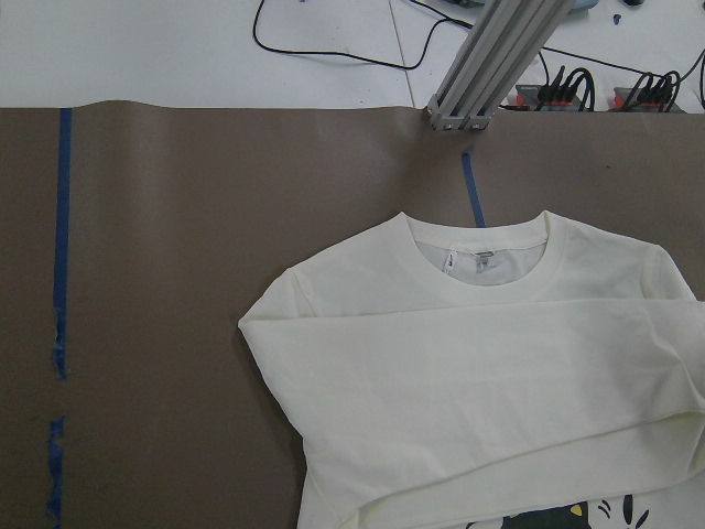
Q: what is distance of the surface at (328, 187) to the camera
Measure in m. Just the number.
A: 0.516
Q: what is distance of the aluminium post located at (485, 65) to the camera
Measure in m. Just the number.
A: 0.487
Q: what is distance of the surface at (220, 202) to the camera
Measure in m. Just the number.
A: 0.484
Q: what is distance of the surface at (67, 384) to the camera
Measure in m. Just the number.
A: 0.400
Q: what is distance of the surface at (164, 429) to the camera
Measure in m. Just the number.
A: 0.403
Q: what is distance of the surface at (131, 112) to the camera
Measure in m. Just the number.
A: 0.496
